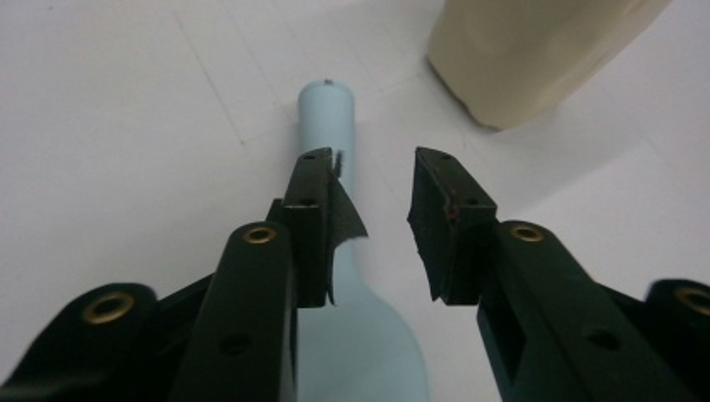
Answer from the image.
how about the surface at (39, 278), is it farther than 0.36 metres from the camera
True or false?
False.

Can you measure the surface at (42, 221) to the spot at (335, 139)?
About 0.143 metres.

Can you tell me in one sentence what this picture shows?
A black gripper is above a white surface with a light blue object that has a narrow handle and a wider end, and a beige object stands at the top right.

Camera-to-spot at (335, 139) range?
About 0.177 metres.

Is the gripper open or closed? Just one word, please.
Open

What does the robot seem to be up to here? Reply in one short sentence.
It seems to be reaching for a light blue object with a handle.

